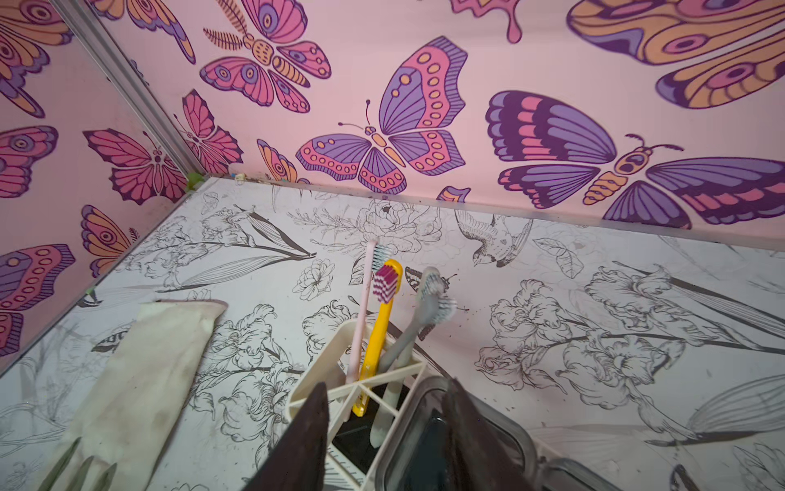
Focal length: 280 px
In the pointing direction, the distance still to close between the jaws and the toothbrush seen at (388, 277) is 0.073 meters.
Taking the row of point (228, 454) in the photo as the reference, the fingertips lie above it.
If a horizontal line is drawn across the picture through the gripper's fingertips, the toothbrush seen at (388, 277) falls above it.
